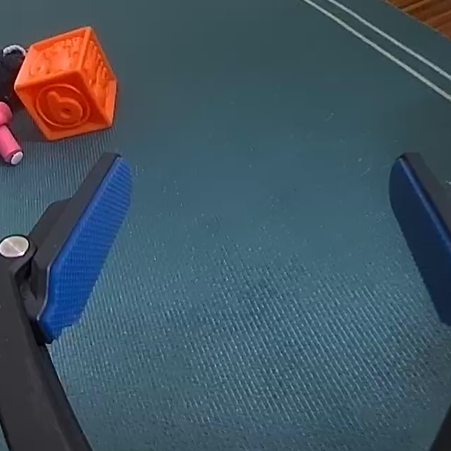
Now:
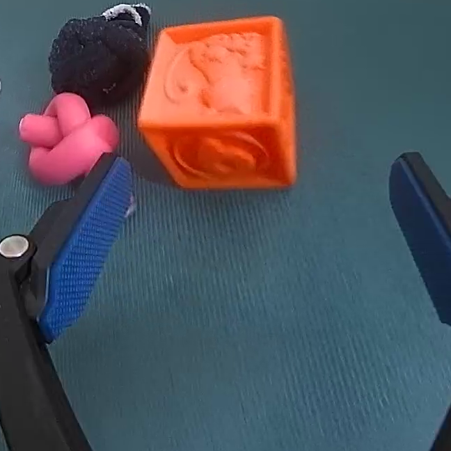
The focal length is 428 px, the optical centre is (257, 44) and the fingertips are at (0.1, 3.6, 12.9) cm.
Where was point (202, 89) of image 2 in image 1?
[47, 66]
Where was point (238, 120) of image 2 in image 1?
[60, 74]
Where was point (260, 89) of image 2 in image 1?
[75, 60]
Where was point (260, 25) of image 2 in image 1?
[80, 32]
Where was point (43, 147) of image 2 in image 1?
out of view
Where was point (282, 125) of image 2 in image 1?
[88, 77]
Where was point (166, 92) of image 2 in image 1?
[30, 73]
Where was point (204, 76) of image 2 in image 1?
[49, 61]
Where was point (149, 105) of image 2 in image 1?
[20, 79]
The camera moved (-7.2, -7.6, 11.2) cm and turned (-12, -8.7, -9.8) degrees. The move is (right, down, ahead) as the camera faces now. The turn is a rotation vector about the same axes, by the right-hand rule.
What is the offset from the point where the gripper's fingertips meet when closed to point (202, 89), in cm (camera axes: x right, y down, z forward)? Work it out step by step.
Match in image 1: (47, 66)
Lens distortion: large, but it has little effect on this depth
Corrected for the turn = (47, 66) rotated by (12, 8.7, 9.8) degrees = (126, -52)
Disparity in y = -52 - 89 = -141 px
Pixels from centre = -52 - 44 = -96 px
Depth = (focal length * move down - pixels from centre * move ahead) / disparity = (428 * (-7.6) - (-96) * 11.2) / (-141) = (-3252.8 - (-1075.2)) / (-141) = -2177.6 / (-141) = 15.4 cm
Right of the camera = (x - centre x) * depth / focal length = (202 - 257) * 15.4 / 428 = -2.0 cm
Down from the camera = (y - centre y) * depth / focal length = (89 - 44) * 15.4 / 428 = 1.6 cm
Offset = (right, down, depth) - fingertips = (-2.0, 1.6, 15.4) - (0.1, 3.6, 12.9) = (-2.1, -2.0, 2.5) cm
Between the fingers? no
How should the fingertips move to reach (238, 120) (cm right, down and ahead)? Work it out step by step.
Match in image 1: (60, 74)
Lens distortion: large, but it has little effect on this depth
Corrected for the turn = (60, 74) rotated by (12, 8.7, 9.8) degrees = (137, -42)
Disparity in y = -42 - 120 = -162 px
Pixels from centre = -42 - 44 = -86 px
Depth = (focal length * move down - pixels from centre * move ahead) / disparity = (428 * (-7.6) - (-86) * 11.2) / (-162) = (-3252.8 - (-963.2)) / (-162) = -2289.6 / (-162) = 14.1 cm
Right of the camera = (x - centre x) * depth / focal length = (238 - 257) * 14.1 / 428 = -0.6 cm
Down from the camera = (y - centre y) * depth / focal length = (120 - 44) * 14.1 / 428 = 2.5 cm
Offset = (right, down, depth) - fingertips = (-0.6, 2.5, 14.1) - (0.1, 3.6, 12.9) = (-0.7, -1.1, 1.2) cm
Between the fingers? maybe
